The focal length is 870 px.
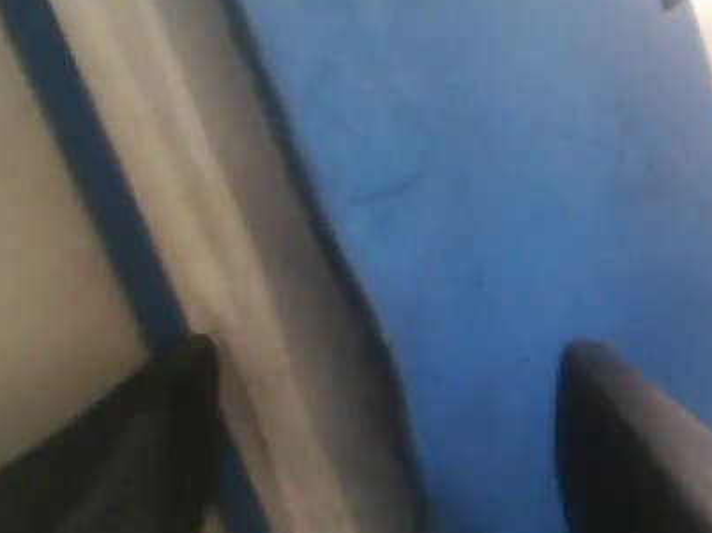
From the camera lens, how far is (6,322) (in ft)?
0.410

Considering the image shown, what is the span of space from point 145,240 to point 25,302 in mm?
20

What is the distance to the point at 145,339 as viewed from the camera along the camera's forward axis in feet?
0.451

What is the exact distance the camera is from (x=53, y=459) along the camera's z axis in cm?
9.6

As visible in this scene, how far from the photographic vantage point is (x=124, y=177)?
13.8cm

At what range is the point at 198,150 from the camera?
13.7cm

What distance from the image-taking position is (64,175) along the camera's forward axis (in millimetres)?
132

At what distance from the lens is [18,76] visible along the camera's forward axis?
130 mm

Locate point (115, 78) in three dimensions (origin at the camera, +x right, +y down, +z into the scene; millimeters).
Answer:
(-37, -29, 136)

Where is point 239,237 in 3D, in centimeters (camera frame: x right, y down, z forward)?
(-1.9, -0.5, 14.0)

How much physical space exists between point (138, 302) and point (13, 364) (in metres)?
0.020

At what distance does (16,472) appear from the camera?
93mm

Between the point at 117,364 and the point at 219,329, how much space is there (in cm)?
1.6

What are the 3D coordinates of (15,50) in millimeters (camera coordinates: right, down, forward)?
(-50, -32, 130)

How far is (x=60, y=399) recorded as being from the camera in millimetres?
129

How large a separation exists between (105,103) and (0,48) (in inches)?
0.63
